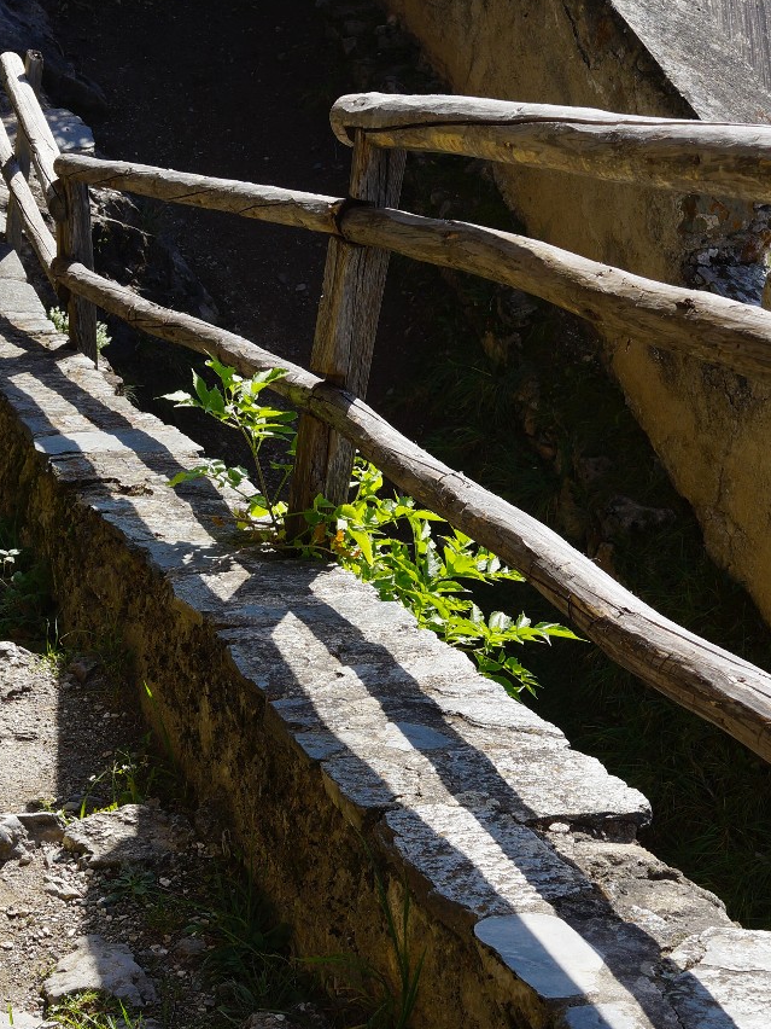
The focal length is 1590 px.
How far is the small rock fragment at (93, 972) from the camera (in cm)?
287.9
